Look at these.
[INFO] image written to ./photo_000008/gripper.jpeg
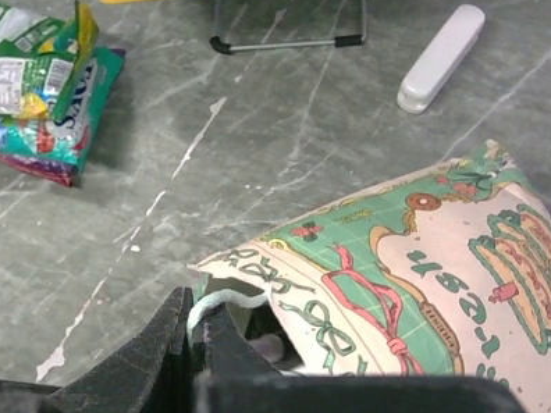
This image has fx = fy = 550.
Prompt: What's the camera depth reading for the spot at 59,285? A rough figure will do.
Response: approx. 50 cm

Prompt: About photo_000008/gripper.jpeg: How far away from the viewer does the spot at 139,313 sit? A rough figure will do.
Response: approx. 49 cm

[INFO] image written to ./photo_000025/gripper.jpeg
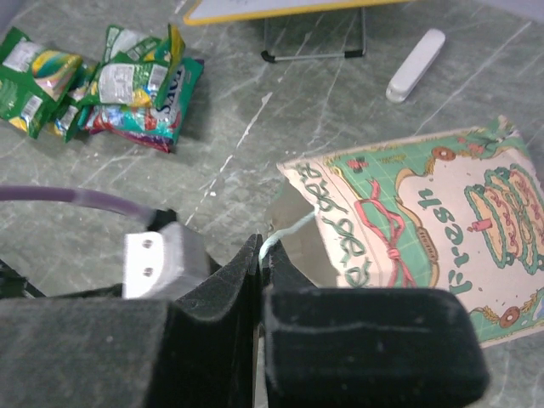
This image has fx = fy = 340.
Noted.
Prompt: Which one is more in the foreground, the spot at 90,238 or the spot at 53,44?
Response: the spot at 90,238

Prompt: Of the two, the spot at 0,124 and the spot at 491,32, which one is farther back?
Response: the spot at 0,124

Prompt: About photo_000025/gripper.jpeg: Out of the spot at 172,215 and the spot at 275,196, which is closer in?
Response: the spot at 172,215

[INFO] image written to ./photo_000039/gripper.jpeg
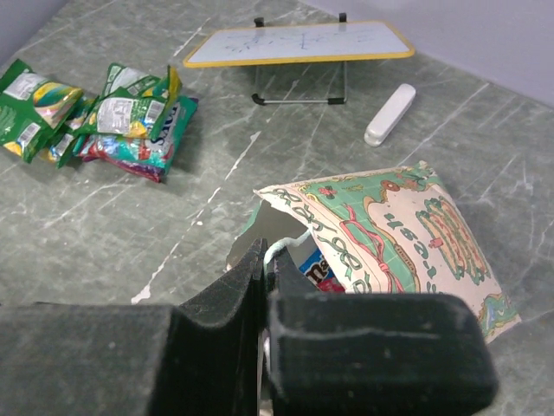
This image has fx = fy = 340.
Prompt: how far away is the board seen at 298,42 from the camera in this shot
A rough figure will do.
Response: approx. 49 cm

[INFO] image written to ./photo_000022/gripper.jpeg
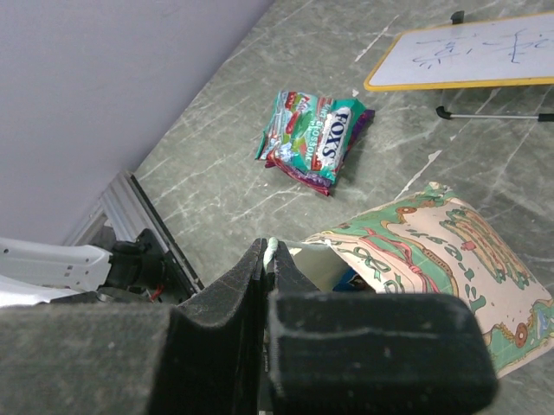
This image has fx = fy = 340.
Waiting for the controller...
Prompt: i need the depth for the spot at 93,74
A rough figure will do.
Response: approx. 64 cm

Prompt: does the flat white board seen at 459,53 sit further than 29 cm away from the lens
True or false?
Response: true

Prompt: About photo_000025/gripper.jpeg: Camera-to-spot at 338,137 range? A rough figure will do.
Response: approx. 47 cm

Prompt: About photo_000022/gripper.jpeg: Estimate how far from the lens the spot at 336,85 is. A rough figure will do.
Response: approx. 60 cm

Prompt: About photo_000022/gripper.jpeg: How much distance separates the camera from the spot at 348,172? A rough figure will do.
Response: approx. 55 cm

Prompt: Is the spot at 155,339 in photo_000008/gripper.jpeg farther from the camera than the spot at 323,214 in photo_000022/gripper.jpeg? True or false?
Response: false

